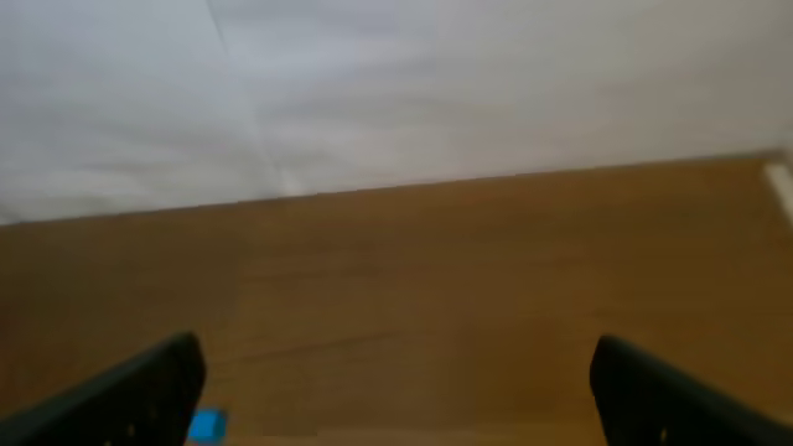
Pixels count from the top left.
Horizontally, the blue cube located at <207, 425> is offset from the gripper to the left.
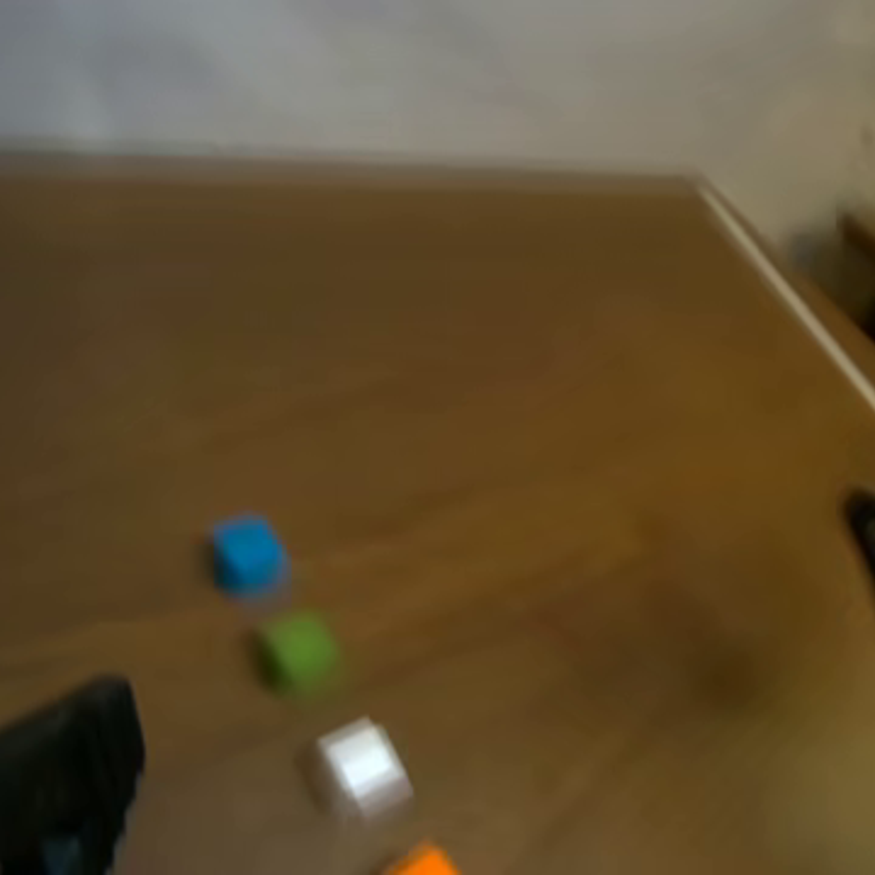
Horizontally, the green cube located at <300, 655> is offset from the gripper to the left.
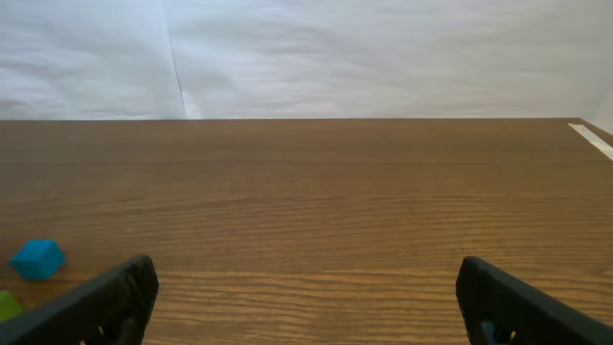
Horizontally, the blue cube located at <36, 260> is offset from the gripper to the left.
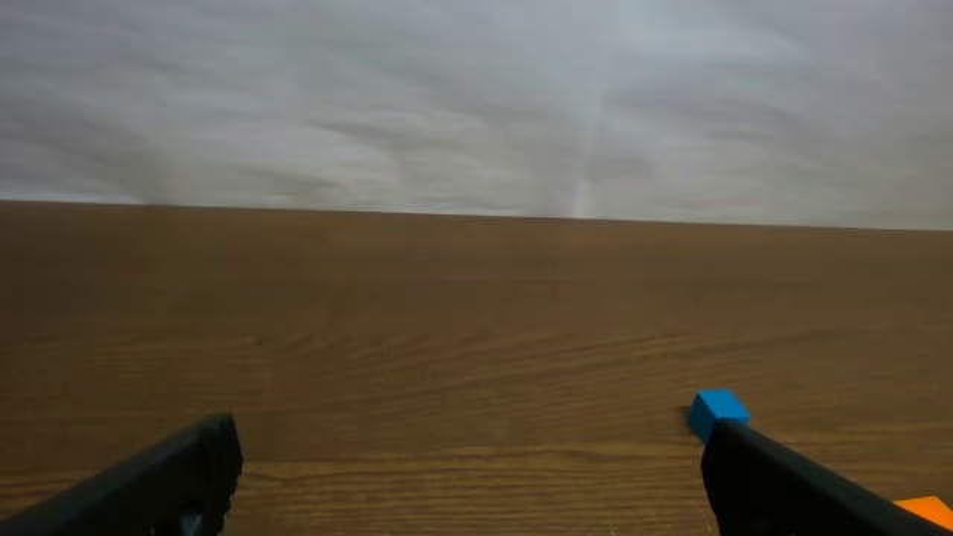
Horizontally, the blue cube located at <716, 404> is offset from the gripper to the right.
